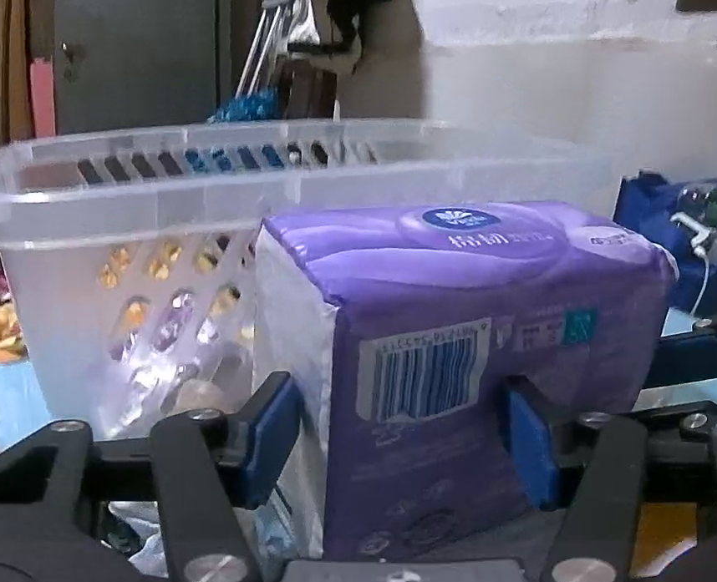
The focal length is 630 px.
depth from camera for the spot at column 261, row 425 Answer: roughly 12.1 centimetres
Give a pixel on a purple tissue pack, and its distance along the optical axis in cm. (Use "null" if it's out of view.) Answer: column 482, row 305, 14.1 centimetres
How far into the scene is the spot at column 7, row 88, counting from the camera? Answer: roughly 219.5 centimetres
